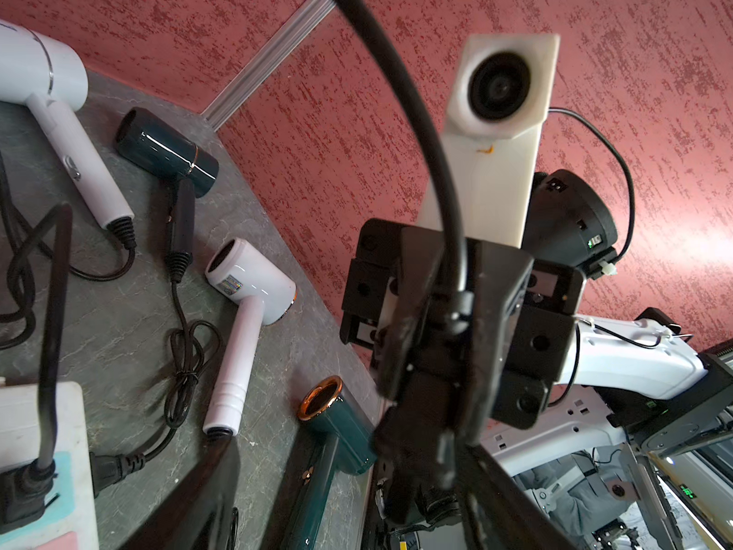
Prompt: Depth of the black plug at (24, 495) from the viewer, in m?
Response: 0.144 m

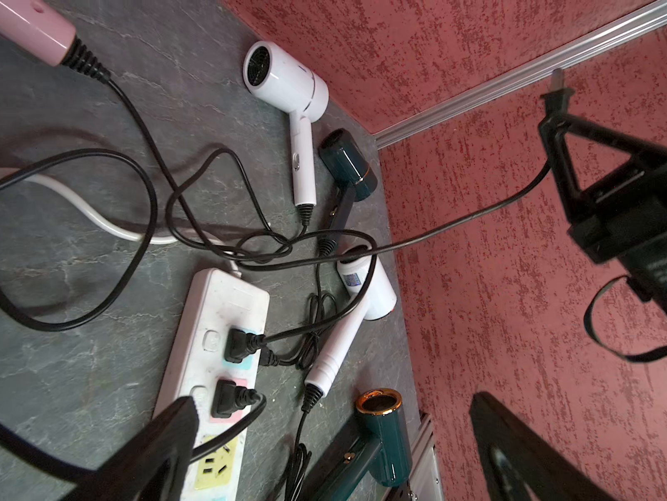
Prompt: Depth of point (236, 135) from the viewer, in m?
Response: 0.356 m

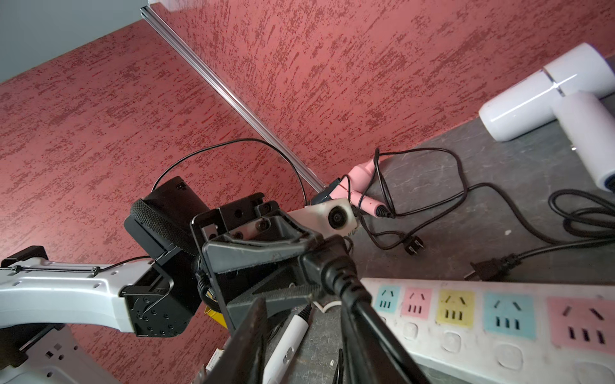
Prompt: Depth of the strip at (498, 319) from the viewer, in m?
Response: 0.186 m

